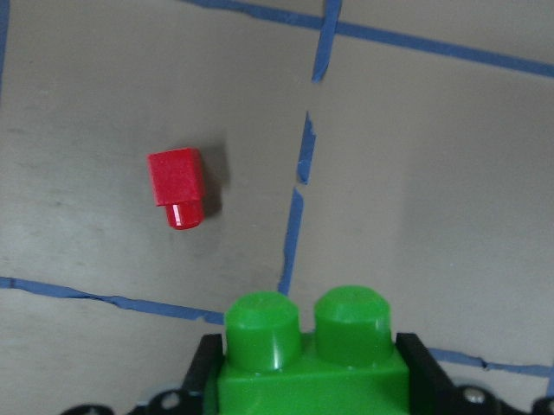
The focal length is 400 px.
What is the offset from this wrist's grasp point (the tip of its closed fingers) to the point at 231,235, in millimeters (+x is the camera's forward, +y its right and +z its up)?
(157, -49, 36)

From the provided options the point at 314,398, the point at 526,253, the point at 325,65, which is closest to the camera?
the point at 314,398

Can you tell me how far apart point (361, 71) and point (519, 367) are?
0.28m

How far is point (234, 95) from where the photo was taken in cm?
30.4

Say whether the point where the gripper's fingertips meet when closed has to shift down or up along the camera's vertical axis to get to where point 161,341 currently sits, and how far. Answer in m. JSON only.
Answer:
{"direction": "down", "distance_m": 0.051}

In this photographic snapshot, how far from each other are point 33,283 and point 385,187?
0.29 m

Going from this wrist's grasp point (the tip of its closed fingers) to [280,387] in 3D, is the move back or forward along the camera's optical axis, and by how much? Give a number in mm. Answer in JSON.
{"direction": "back", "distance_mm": 32}

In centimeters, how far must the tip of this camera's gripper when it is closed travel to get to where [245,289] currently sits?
16.6

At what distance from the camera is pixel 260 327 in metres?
0.13

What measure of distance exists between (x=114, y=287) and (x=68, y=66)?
0.17 m

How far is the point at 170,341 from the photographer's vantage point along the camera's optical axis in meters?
0.33

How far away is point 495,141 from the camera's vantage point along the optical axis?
31.2 centimetres

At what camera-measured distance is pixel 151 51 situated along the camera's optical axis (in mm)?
299

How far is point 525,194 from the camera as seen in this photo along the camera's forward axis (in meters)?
0.32

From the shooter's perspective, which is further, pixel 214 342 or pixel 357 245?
pixel 357 245

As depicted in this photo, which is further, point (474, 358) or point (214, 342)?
point (474, 358)

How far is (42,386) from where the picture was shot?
32.9 cm

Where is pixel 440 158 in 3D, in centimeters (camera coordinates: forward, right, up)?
(31.3, 12.5, 3.8)

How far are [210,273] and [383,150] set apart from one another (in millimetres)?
166

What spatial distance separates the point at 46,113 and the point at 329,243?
23.8cm

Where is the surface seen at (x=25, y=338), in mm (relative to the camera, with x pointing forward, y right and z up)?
(324, -205, -106)

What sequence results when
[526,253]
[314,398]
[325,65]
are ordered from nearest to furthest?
[314,398], [325,65], [526,253]

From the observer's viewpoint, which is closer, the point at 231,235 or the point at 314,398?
the point at 314,398

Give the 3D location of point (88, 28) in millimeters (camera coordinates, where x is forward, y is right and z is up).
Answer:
(296, -140, 133)

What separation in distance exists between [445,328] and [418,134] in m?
0.16

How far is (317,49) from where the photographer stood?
301 mm

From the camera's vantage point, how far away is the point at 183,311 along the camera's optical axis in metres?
0.32
